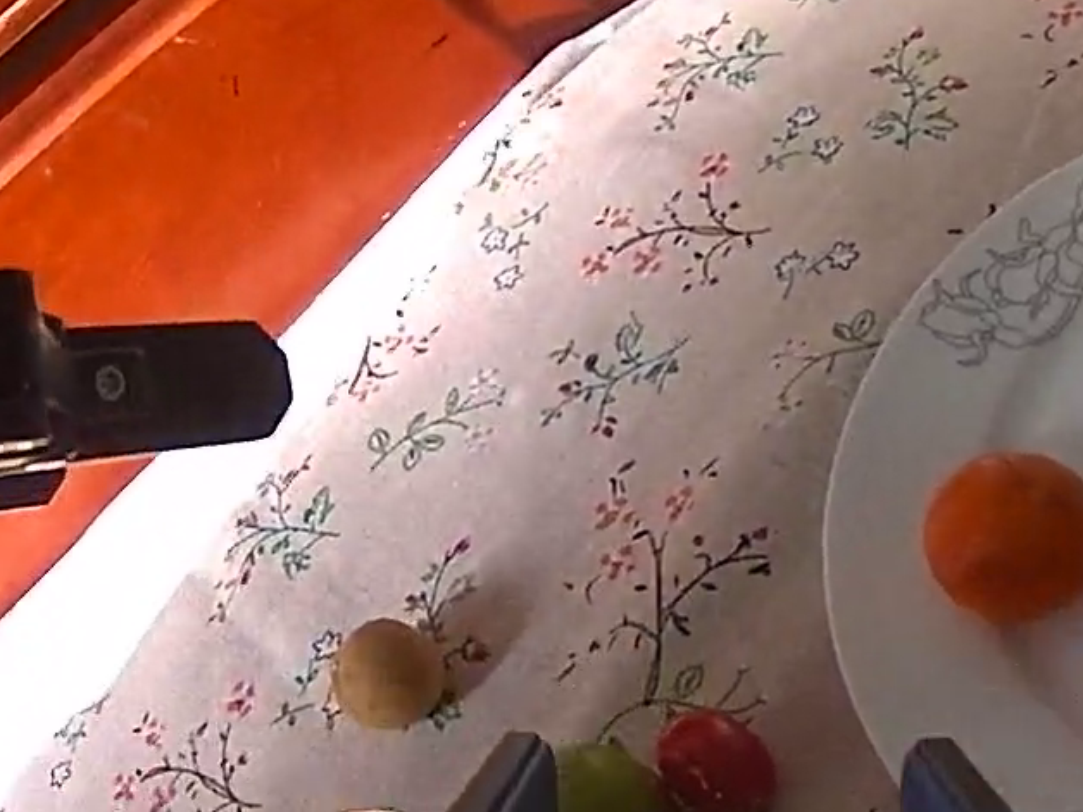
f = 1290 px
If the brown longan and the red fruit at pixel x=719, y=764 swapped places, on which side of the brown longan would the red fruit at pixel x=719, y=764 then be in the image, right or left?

Left

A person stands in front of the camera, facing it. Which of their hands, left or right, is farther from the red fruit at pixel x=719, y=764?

Right

